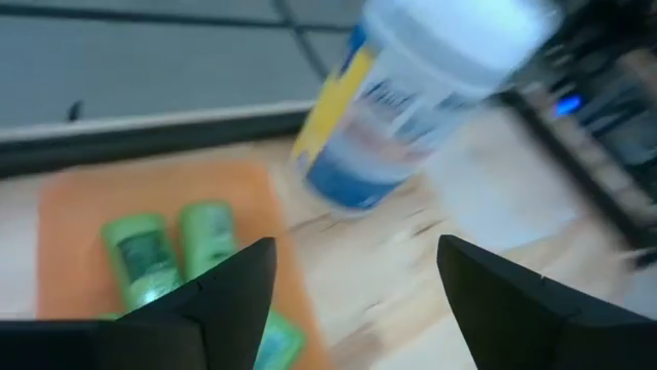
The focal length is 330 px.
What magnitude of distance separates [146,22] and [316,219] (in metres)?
1.814

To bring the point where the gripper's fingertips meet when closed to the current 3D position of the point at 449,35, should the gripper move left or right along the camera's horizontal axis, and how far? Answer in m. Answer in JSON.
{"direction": "right", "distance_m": 0.053}

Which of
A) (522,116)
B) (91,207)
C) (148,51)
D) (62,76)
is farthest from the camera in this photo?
(148,51)

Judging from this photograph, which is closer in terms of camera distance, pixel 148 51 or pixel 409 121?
pixel 409 121

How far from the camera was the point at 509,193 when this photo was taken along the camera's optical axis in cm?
46.7

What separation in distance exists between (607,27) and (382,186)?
3994 mm

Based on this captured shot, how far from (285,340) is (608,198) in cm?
60.8

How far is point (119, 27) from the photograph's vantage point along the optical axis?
1547 millimetres

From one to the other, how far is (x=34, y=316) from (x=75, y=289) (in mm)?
23

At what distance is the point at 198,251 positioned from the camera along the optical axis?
0.223 metres

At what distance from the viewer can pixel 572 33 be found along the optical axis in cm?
342.2

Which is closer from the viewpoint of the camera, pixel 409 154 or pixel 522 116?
pixel 409 154

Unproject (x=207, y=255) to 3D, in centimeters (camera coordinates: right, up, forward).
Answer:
(-8.1, -4.4, 22.0)

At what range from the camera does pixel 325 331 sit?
0.260 meters

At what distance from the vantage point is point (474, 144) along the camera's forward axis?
504 millimetres

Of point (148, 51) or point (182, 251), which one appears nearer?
point (182, 251)

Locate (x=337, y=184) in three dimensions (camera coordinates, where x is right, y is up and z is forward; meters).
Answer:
(0.005, 0.003, 0.285)

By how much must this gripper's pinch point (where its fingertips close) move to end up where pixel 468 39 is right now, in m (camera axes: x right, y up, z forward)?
(0.062, 0.097, 0.064)

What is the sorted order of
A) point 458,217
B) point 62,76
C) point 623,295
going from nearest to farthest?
point 458,217 < point 623,295 < point 62,76

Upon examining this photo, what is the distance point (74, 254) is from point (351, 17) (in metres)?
2.770

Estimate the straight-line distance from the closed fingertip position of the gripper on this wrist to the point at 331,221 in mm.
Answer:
211

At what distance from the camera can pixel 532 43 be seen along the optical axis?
0.183 meters

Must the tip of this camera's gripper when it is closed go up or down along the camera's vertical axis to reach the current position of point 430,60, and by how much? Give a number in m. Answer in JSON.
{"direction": "up", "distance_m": 0.091}

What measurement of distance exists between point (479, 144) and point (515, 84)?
0.242 meters

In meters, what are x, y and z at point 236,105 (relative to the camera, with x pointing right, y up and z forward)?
(-0.446, 0.393, 1.572)

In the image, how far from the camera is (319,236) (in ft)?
1.002

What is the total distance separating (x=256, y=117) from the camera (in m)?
0.335
